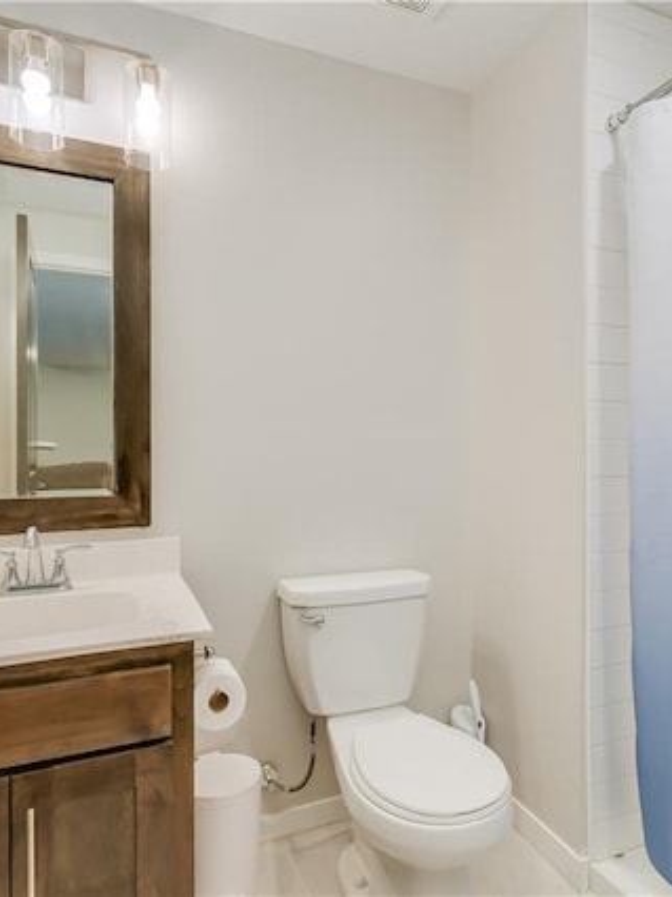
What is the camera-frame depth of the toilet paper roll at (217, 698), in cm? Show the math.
Opposite edges: (218, 656), (218, 732)
True span parallel to the image plane ≈ 16.7 cm
Span in pixels = 732 − 656 = 76 px
Focal length ≈ 650 px
Depth = focal length × true span ÷ span in pixels = 650 × 16.7 ÷ 76 = 142.8 cm
